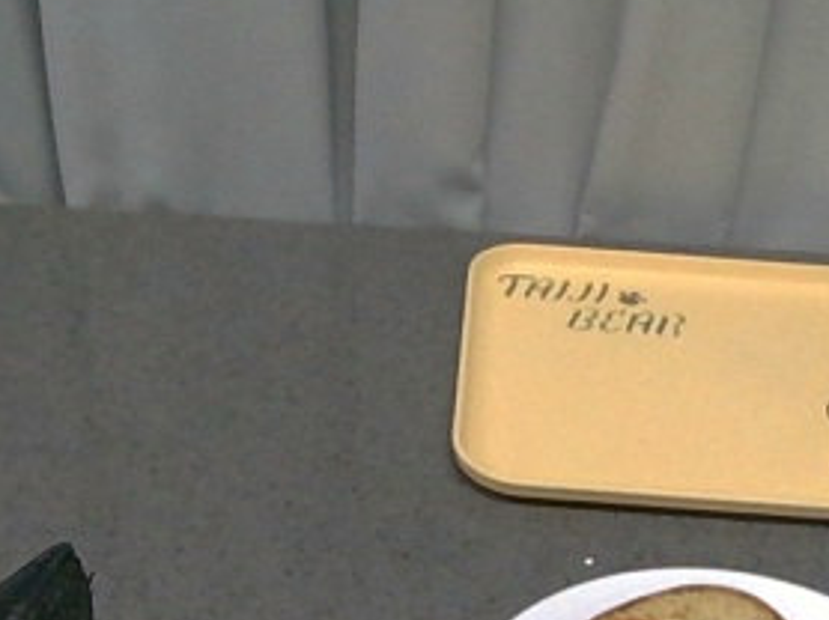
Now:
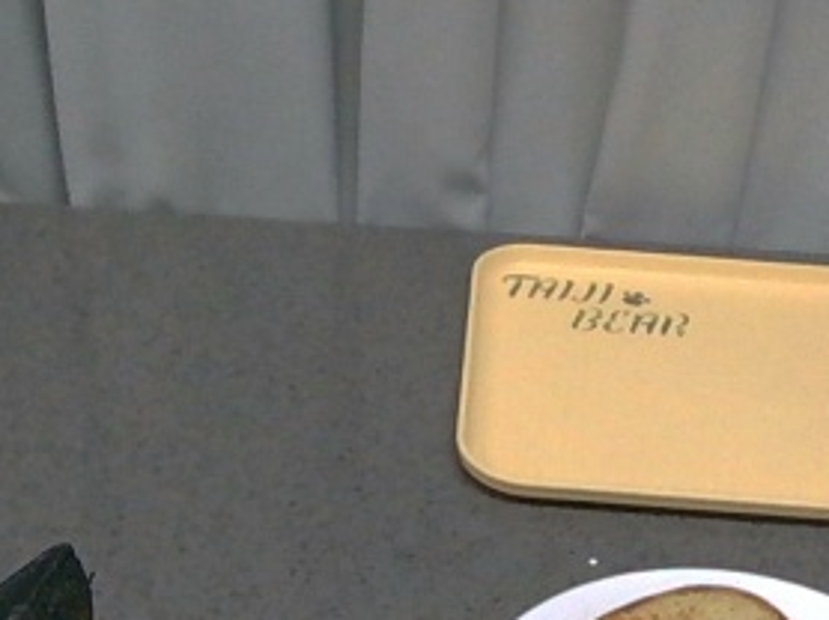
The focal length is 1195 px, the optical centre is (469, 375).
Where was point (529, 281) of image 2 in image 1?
[525, 281]
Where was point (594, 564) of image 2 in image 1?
[590, 564]
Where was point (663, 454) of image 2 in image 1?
[659, 454]
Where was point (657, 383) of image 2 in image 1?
[653, 382]
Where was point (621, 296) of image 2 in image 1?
[617, 296]
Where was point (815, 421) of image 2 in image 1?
[811, 421]
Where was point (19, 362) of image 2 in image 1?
[15, 363]
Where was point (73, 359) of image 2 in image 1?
[69, 360]
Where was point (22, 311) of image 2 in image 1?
[18, 312]
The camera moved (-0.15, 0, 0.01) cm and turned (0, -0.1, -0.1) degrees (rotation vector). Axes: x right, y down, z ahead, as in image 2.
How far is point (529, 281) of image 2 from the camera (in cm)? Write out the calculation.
Match in image 1: (525, 281)
Lens distortion: small
Without the rotation = (525, 281) rotated by (0, 0.1, 0.1) degrees = (527, 281)
Shift in x = 527 - 529 = -2 px, too small to triangulate
Estimated depth ~ 71.2 cm
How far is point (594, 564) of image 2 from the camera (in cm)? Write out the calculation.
Match in image 1: (590, 564)
Lens distortion: small
Without the rotation = (590, 564) rotated by (0, 0.1, 0.1) degrees = (592, 564)
Shift in x = 592 - 594 = -2 px, too small to triangulate
Estimated depth ~ 50.9 cm
